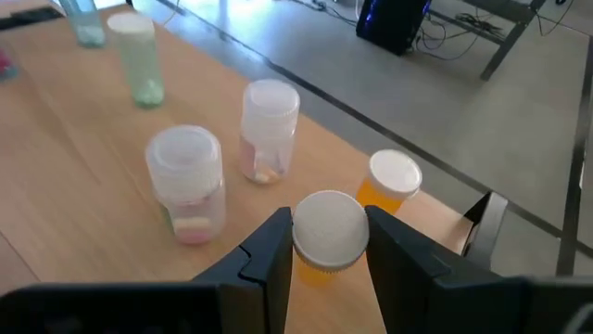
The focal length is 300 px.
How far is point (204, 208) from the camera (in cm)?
14.1
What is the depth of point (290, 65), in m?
2.104
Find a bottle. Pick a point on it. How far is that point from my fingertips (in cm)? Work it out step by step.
Where the fingertips would meet: at (332, 218), depth: about 10.9 cm
Bottle: at (271, 96), depth: about 16.7 cm
Ahead = object depth - fingertip depth = 16.7 - 10.9 = 5.8 cm
Right of the fingertips: about -2.8 cm
Down from the fingertips: about -5.8 cm
Straight-line distance = sqrt(ahead^2 + right^2 + down^2) = sqrt(5.8^2 + (-2.8)^2 + (-5.8)^2) = 8.7 cm
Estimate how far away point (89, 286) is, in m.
0.035
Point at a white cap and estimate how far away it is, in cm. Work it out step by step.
Pixel: (330, 223)
Opposite edges: (330, 190), (330, 271)
Span in pixels = 271 - 190 = 81 px
Actual span: about 2.6 cm
Distance from the camera = focal length * actual span / span in pixels = 300 * 2.6 / 81 = 9.6 cm
